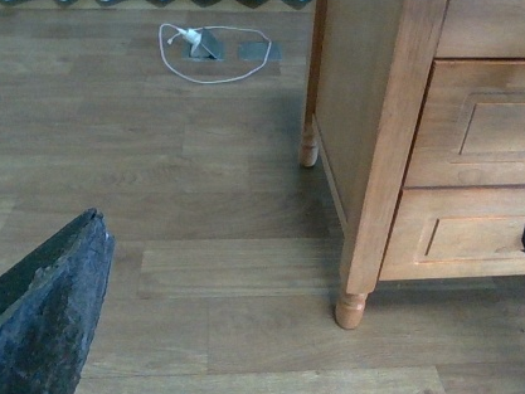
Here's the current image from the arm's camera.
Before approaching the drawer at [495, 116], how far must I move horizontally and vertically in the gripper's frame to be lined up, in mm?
Shift 214 mm right and 161 mm down.
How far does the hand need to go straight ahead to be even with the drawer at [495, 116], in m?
The drawer at [495, 116] is 0.341 m ahead.
